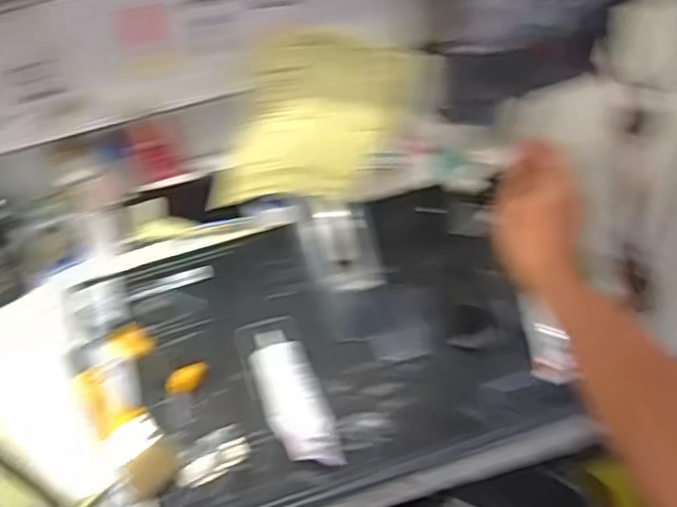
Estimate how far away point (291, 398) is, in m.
0.712
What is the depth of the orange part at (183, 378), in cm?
75.1
